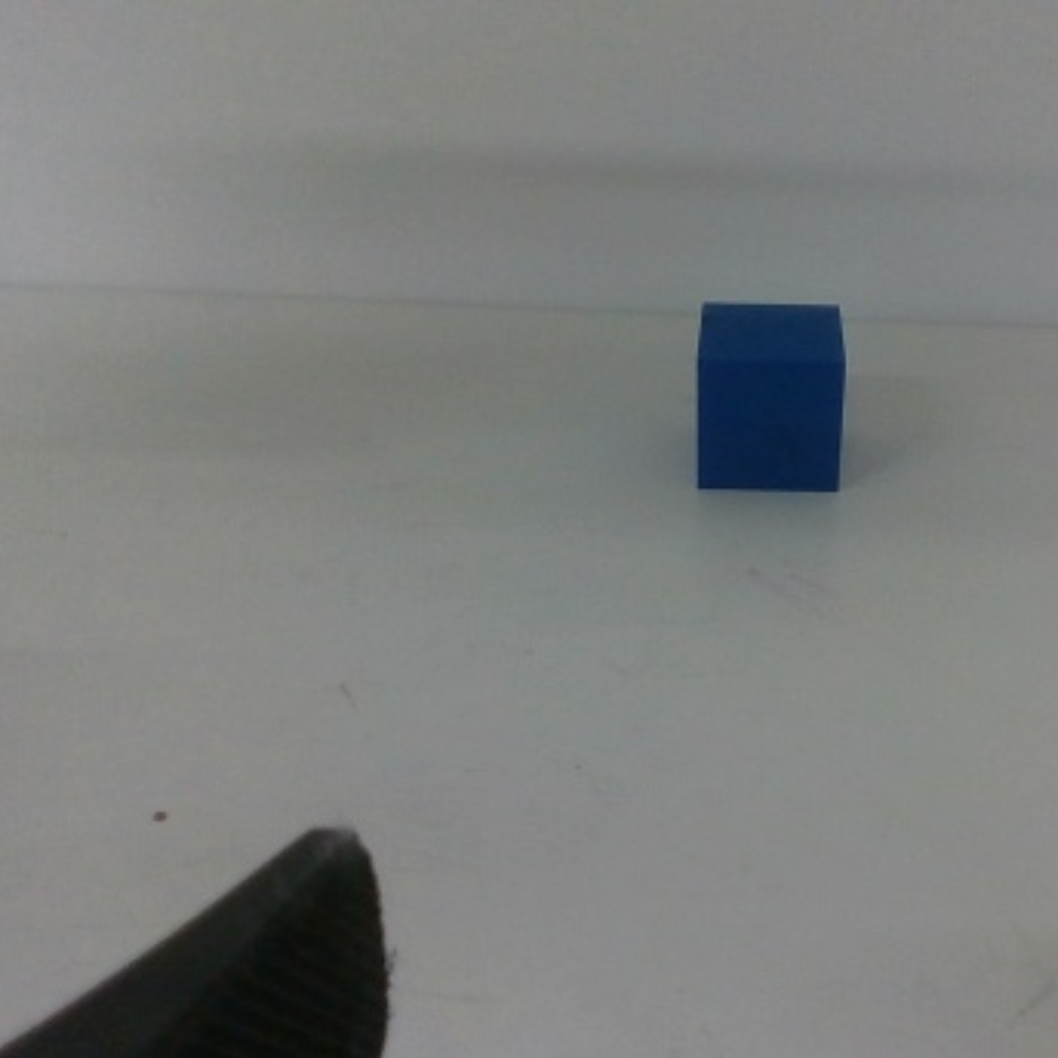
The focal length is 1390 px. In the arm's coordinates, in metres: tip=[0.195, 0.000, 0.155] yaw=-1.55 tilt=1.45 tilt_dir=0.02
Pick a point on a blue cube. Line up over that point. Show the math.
Blue cube: at (773, 398)
Spot straight below the gripper: below the picture
Gap right in the picture ≈ 0.007 m
Gap up in the picture ≈ 0.356 m
Picture right, in the arm's axes = (cos(yaw), sin(yaw)) = (cos(-1.55), sin(-1.55)) = (0.021, -1.000)
Picture up, in the arm's axes = (-sin(yaw), cos(yaw)) = (1.000, 0.021)
Move = gap right × picture right + gap up × picture up = 0.007 × (0.021, -1.000) + 0.356 × (1.000, 0.021) = (0.356, 0.000) m
New position = tip + move = (0.195, 0.000) + (0.356, 0.000) = (0.551, 0.000) m
Distance to move = √(0.356² + 0.000²) = 0.356 m
Already lined up (within 0.02 m)? 0.356 ≥ 0.02, so no
